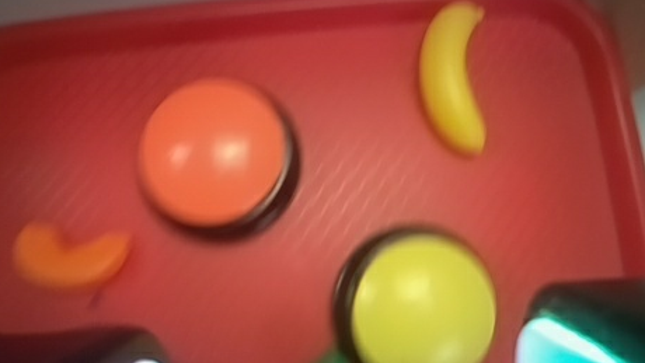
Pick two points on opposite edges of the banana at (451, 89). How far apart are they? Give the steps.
Real size ≈ 8.6 cm
Opposite edges: (449, 5), (453, 148)
Size in the image = √((453 − 449)² + (148 − 5)²) = 143 px
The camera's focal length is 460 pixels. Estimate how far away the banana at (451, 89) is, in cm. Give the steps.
Distance from the camera = focal length × real size ÷ size in the image = 460 × 8.6 ÷ 143 = 27.7 cm
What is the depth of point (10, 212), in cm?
24.7
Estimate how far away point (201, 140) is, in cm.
23.1
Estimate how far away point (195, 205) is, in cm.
22.9
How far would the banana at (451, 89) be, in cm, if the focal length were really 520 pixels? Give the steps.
Distance from the camera = focal length × real size ÷ size in the image = 520 × 8.6 ÷ 143 = 31.3 cm
